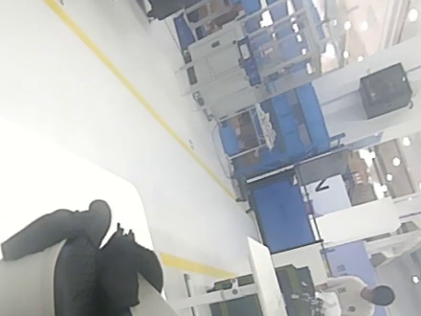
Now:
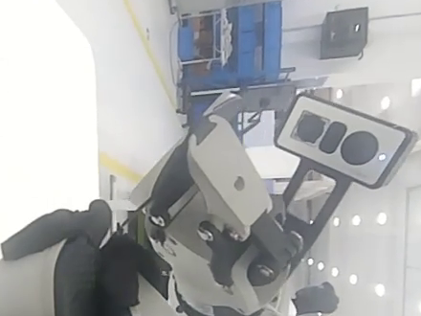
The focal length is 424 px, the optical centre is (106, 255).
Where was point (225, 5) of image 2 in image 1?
[257, 100]
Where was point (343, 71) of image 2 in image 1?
[398, 122]
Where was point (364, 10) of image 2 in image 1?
[397, 66]
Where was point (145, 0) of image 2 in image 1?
[185, 118]
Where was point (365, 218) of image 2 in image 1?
out of view
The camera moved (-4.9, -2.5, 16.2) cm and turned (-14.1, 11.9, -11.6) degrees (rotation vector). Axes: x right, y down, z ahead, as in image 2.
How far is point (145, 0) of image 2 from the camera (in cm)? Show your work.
Match in image 1: (185, 118)
Lens distortion: small
Without the rotation = (185, 118) rotated by (14.1, -11.9, 11.6) degrees = (139, 8)
Parallax in y = 8 − 0 = 8 px, too small to triangulate
Estimated depth ≈ 401.5 cm
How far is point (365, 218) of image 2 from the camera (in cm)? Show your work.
Match in image 1: out of view, so can't triangulate
Estimated depth ≈ 662.6 cm
